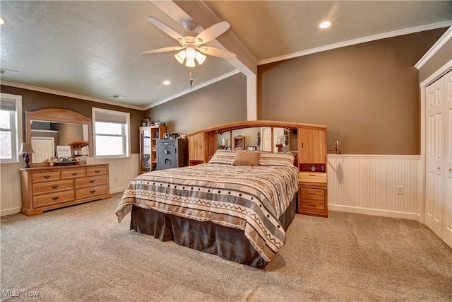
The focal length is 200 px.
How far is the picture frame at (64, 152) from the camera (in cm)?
442.6
